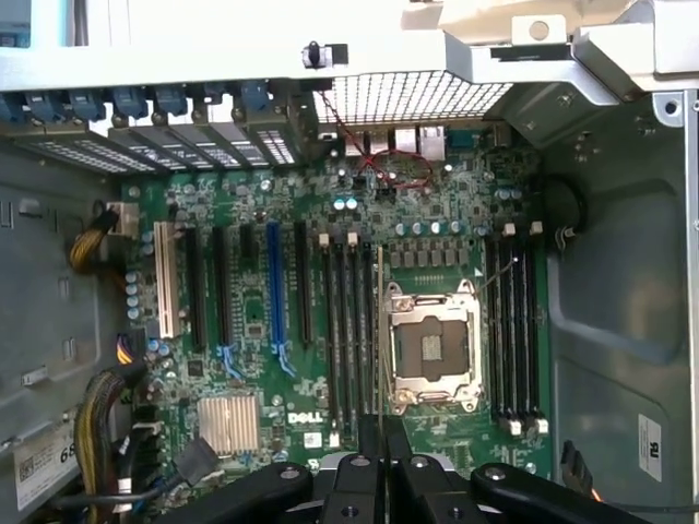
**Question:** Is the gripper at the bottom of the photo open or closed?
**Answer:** It looks closed.

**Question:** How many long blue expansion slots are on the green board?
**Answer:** There is one long blue expansion slot.

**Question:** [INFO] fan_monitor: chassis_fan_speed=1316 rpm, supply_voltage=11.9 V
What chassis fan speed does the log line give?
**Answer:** The log line gives a chassis fan speed of 1316 rpm.

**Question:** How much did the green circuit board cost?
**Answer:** I can't tell the board's price from a photo.

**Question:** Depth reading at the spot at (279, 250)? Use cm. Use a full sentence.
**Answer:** The distance from the camera to the spot at (279, 250) is 33 centimeters.

